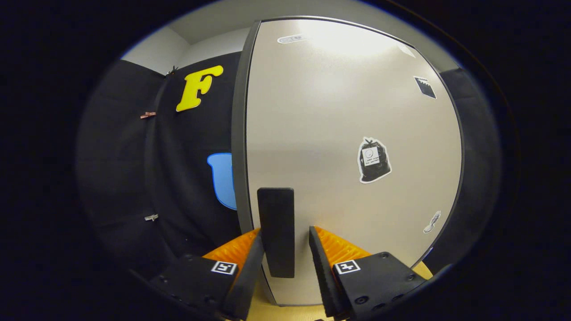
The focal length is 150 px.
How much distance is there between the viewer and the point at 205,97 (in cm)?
56.0

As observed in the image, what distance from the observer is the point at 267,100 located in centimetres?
14.2

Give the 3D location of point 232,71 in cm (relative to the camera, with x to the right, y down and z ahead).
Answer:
(-29.1, -56.0, 55.2)

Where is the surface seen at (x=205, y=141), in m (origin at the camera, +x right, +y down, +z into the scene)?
(-0.378, -0.129, 0.577)

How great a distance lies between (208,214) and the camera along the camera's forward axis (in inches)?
23.24

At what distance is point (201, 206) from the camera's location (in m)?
0.59

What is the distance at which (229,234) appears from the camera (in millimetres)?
599

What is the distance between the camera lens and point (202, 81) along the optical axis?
21.64 inches

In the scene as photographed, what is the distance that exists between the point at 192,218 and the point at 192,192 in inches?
6.61

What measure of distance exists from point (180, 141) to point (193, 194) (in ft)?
1.00

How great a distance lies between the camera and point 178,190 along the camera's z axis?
0.57 metres

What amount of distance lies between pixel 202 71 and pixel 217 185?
74.3 centimetres

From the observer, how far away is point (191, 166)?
582mm

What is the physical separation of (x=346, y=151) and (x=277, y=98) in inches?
3.86
